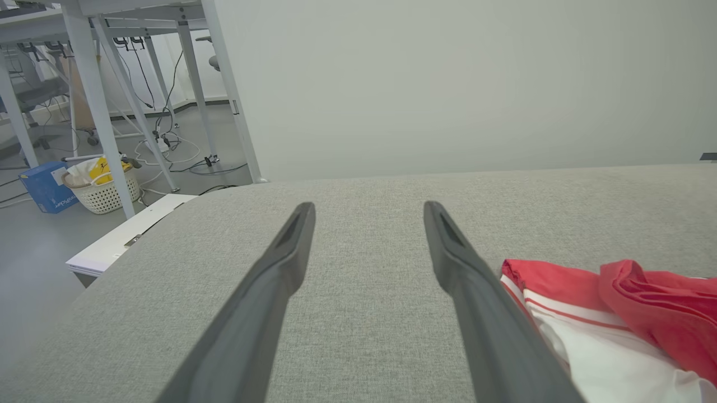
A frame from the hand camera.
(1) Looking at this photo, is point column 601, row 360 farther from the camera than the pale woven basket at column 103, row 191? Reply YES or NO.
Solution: NO
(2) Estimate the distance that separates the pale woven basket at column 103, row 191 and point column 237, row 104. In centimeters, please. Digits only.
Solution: 100.6
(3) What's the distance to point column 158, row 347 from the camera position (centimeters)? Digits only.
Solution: 22.5
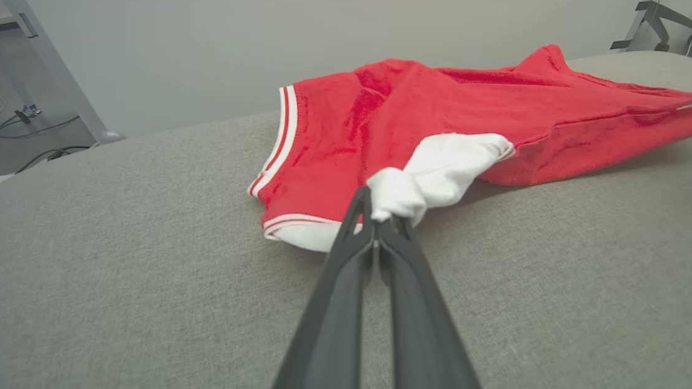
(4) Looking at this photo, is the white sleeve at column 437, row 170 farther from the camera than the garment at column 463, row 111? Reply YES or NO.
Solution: NO
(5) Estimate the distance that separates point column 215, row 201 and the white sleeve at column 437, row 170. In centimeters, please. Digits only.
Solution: 18.6
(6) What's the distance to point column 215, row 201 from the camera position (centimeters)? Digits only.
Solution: 25.2
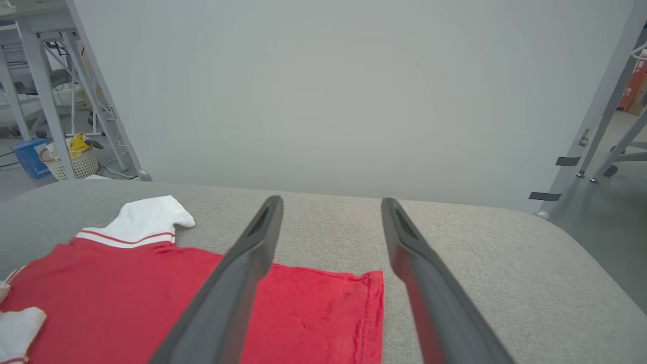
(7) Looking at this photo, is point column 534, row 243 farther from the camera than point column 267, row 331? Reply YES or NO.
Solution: YES
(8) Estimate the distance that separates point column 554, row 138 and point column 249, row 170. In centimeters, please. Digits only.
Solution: 73.2
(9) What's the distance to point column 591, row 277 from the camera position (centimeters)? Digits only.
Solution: 29.0
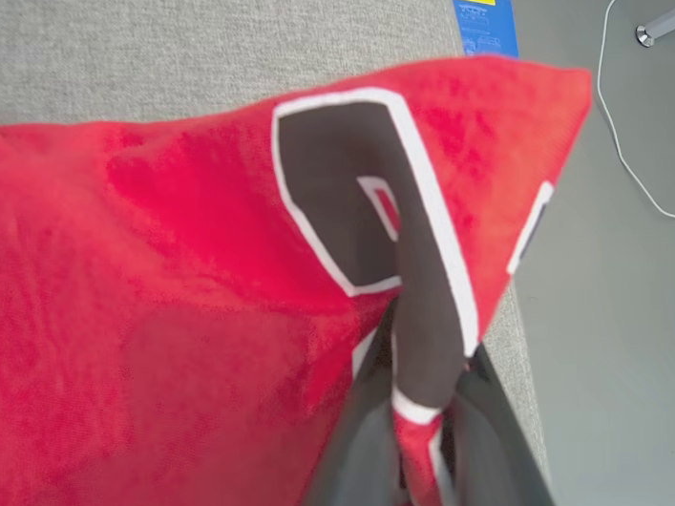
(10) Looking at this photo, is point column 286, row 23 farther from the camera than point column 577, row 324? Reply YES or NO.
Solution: NO
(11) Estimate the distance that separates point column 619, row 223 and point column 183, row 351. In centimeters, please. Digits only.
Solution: 82.0
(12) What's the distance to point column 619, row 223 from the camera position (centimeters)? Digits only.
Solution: 76.0
